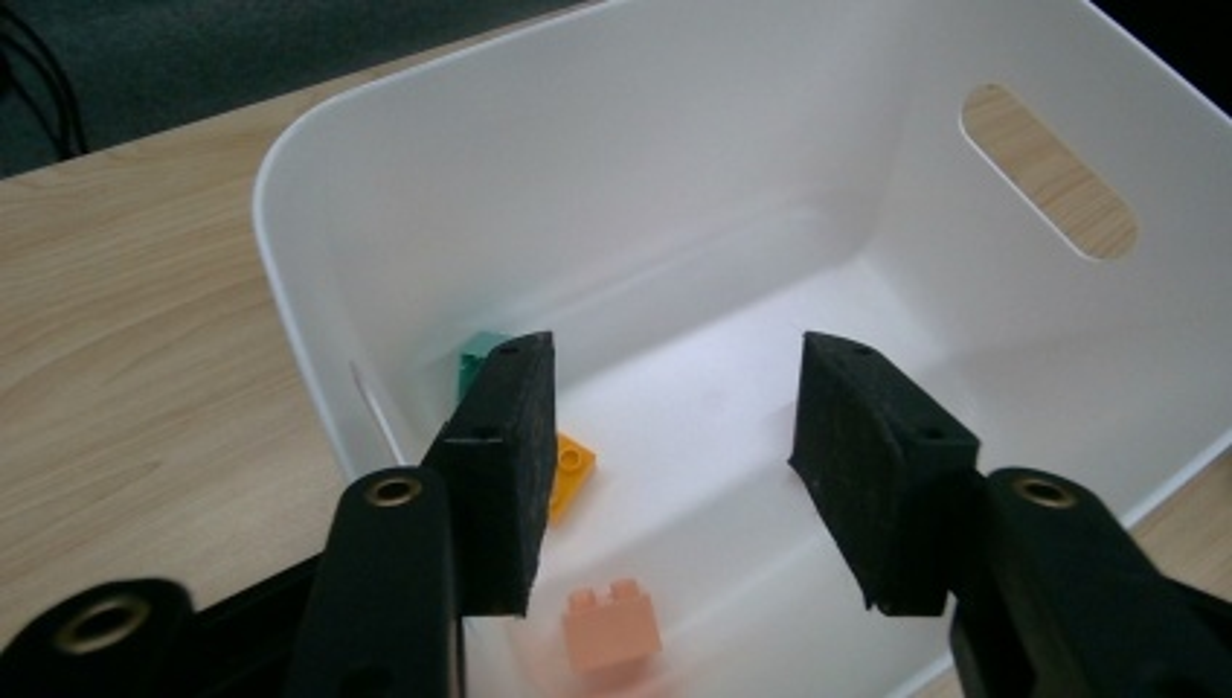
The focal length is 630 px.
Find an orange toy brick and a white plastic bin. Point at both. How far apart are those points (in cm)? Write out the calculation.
Orange toy brick: at (608, 623), depth ≈ 21.8 cm
White plastic bin: at (678, 181), depth ≈ 27.6 cm
Offset in the image plane ≈ 17.1 cm
Depth offset = 27.6 - 21.8 = 5.8 cm
Total distance = √(offset in the image plane² + depth offset²) = √(17.1² + 5.8²) = 18.1 cm
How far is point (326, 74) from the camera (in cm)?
116.0
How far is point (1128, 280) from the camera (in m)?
0.224
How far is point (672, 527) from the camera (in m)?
0.264
